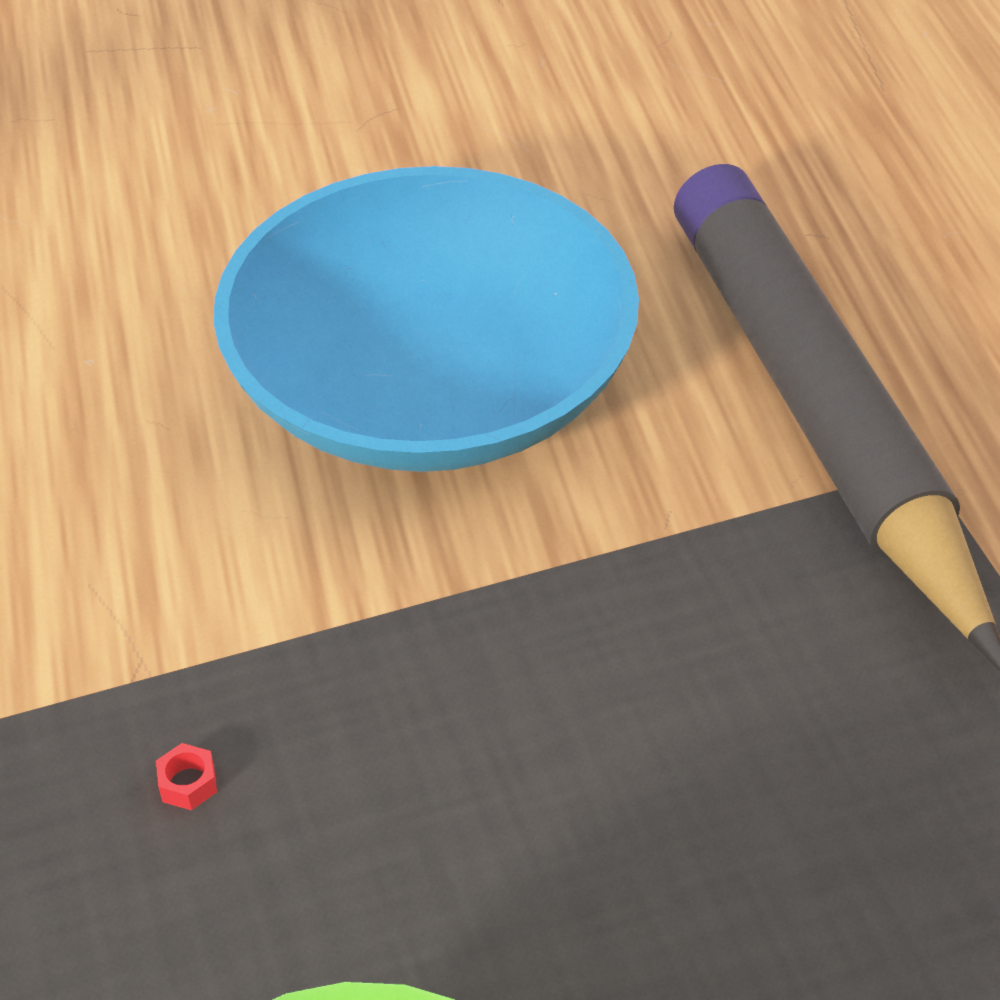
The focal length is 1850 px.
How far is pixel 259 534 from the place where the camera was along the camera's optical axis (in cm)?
36.9

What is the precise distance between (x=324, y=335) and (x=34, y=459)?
2.63 inches

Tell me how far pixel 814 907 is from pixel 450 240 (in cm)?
17.3

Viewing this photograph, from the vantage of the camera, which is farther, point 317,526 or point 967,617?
point 317,526

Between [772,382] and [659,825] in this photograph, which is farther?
[772,382]

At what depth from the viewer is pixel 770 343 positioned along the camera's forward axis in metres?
0.385

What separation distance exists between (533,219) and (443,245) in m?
0.022

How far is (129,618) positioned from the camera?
1.165 ft

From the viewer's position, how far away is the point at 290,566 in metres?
0.363

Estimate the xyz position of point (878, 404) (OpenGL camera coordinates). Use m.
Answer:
(0.075, 0.019, -0.365)

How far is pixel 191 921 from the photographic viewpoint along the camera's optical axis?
12.25 inches

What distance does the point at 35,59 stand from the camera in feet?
1.570

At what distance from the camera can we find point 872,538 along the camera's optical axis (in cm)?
35.5

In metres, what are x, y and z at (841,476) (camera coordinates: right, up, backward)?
(0.067, 0.005, -0.362)

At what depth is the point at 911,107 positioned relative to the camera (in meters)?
0.461

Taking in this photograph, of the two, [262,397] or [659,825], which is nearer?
[659,825]

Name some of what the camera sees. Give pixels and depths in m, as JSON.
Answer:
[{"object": "nut", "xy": [180, 763], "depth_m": 0.330}, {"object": "bowl", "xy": [426, 316], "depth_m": 0.405}]

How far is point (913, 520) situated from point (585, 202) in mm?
130
